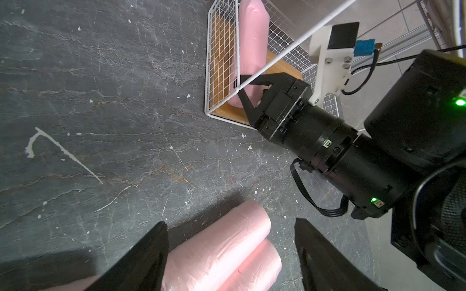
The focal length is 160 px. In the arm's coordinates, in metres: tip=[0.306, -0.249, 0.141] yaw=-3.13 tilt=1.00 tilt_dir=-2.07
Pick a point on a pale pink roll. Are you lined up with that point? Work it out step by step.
Pale pink roll: pixel (206, 259)
Going straight down, the gripper lands at: (166, 218)
Error right in the image: about 0.031 m
Error up in the image: about -0.034 m
Image right, in the arm's axes = (cos(yaw), sin(yaw)) = (cos(-3.13), sin(-3.13)) = (-1.000, -0.012)
Image up, in the arm's axes = (-sin(yaw), cos(yaw)) = (0.012, -1.000)
Move = error right * image right + error up * image up = 0.031 * (-1.000, -0.012) + (-0.034) * (0.012, -1.000) = (-0.031, 0.034) m
New position = tip + move = (0.306, -0.249) + (-0.031, 0.034) = (0.275, -0.215) m
Length of the move = sqrt((-0.031)^2 + 0.034^2) = 0.046 m
Lined up (within 0.02 m)? 0.046 >= 0.02, so no
